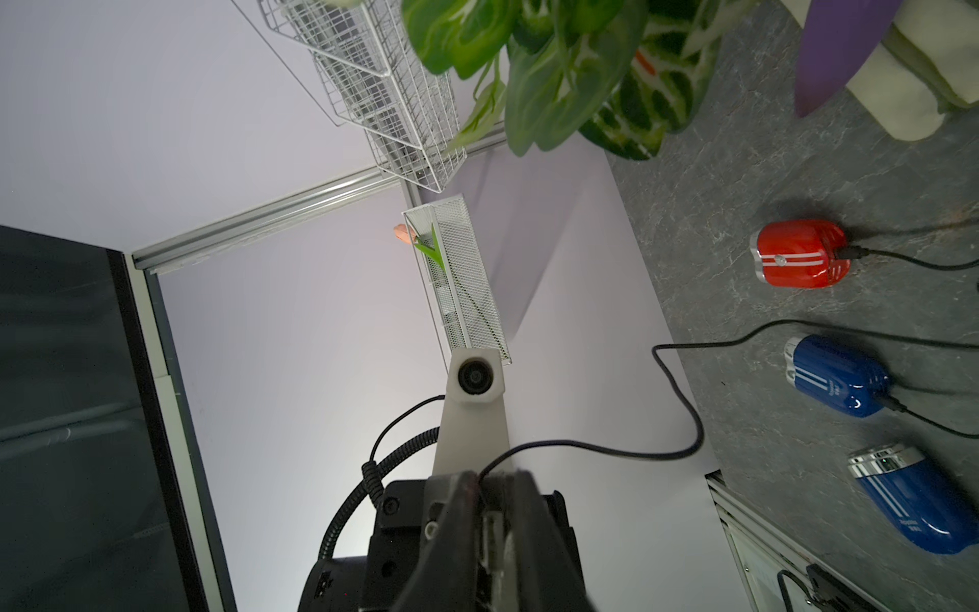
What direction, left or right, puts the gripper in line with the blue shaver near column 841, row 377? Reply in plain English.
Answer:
From what I can see, right.
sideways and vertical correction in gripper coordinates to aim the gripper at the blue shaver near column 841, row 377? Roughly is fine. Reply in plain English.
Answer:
It's 289 millimetres right and 95 millimetres down in the gripper's frame.
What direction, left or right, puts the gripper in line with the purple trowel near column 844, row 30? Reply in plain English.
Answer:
From what I can see, right.
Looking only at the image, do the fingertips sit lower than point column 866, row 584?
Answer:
No.
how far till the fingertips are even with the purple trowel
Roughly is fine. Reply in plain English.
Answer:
Close to 210 millimetres.
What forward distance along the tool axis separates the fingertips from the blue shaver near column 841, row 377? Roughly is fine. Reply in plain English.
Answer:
Close to 167 millimetres.
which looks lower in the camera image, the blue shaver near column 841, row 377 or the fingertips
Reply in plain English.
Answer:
The fingertips are lower in the camera image.
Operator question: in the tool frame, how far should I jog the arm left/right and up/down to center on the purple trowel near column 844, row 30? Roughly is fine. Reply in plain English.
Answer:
Shift 227 millimetres right and 133 millimetres up.
